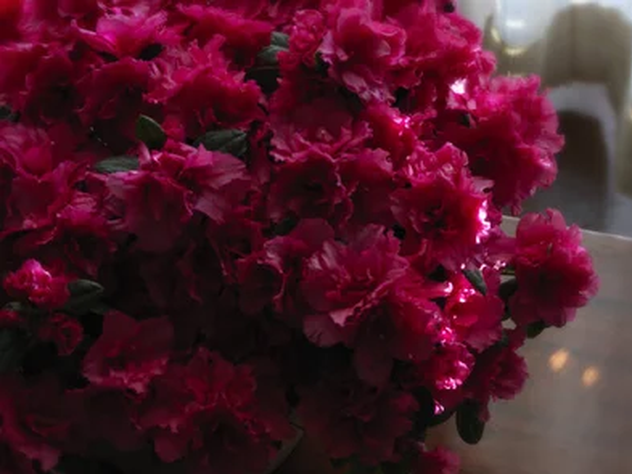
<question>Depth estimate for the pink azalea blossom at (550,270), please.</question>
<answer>Seen from the camera, the pink azalea blossom at (550,270) lies at a depth of 41.0 in.</answer>
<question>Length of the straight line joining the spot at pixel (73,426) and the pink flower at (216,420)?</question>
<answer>Straight-line distance, the spot at pixel (73,426) to the pink flower at (216,420): 3.2 in.</answer>
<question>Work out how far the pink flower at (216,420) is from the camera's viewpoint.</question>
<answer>From where the picture was taken, the pink flower at (216,420) is about 39.4 in away.</answer>
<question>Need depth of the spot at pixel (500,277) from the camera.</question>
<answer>In this image, the depth of the spot at pixel (500,277) is roughly 42.1 in.</answer>
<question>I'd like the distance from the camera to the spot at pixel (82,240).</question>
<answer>The depth of the spot at pixel (82,240) is 39.5 in.</answer>
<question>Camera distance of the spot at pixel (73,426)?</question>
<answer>The depth of the spot at pixel (73,426) is 40.1 in.</answer>
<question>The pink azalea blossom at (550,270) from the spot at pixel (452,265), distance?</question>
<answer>Taking depth into account, the pink azalea blossom at (550,270) and the spot at pixel (452,265) are 2.7 in apart.</answer>
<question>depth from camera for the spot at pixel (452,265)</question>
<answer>Along the camera's viewing axis, the spot at pixel (452,265) is 39.6 in out.</answer>
